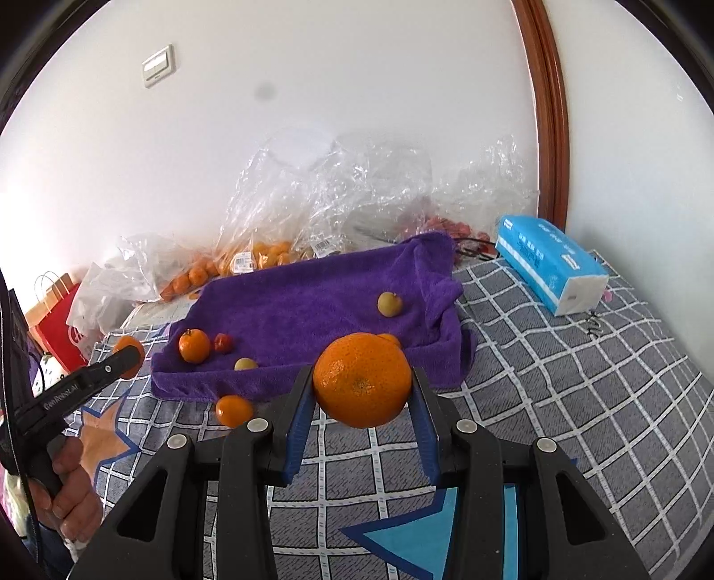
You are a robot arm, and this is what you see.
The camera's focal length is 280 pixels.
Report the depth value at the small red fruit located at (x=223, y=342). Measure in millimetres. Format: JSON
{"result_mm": 294}
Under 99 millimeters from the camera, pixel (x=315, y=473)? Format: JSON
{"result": false}
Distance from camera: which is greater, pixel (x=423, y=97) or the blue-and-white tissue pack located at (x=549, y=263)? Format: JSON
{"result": "pixel (x=423, y=97)"}
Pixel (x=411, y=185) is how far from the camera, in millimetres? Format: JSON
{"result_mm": 351}
